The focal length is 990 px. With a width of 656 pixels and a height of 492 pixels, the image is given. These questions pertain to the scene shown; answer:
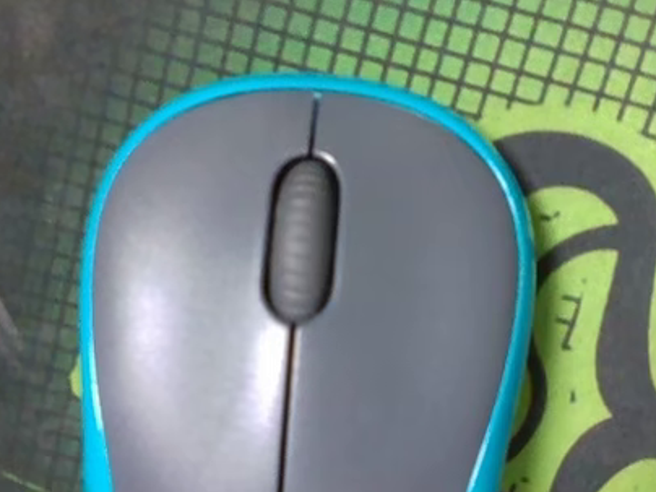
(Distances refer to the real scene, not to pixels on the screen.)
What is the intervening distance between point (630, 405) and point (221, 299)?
0.07 metres

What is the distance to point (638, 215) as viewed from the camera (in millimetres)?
137

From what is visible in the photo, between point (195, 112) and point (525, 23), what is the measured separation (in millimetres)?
45

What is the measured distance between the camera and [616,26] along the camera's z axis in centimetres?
13.1

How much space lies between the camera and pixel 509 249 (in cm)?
11.6

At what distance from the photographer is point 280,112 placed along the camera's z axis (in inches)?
4.54

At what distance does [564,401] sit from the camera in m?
0.14

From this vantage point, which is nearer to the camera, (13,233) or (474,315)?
(474,315)

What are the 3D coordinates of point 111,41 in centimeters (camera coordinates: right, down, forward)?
(-2.9, -2.7, 13.4)

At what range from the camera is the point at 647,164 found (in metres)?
0.14

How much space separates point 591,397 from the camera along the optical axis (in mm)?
145

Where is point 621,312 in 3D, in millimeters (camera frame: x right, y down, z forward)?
(41, 9, 141)

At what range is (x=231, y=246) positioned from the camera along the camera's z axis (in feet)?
0.37

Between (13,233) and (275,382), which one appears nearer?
(275,382)

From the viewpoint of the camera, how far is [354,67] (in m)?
0.13

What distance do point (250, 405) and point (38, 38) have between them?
0.194 feet

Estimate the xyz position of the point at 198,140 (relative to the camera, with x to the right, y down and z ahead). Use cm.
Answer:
(-1.5, -1.2, 11.6)

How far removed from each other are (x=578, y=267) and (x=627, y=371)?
18 millimetres

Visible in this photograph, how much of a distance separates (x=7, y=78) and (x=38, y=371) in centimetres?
4.3

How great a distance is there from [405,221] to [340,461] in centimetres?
2.9

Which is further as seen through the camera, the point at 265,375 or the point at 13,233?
the point at 13,233
